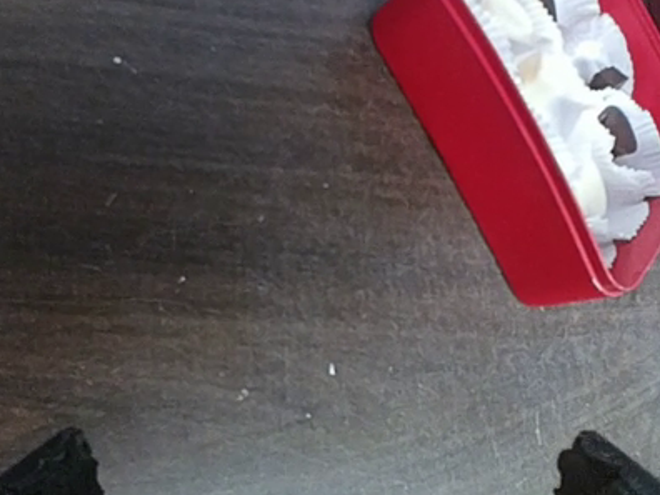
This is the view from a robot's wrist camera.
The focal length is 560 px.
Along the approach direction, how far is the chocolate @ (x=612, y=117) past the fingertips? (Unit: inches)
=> 10.0 inches
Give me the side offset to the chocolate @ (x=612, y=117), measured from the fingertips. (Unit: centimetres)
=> right: 18.2 centimetres
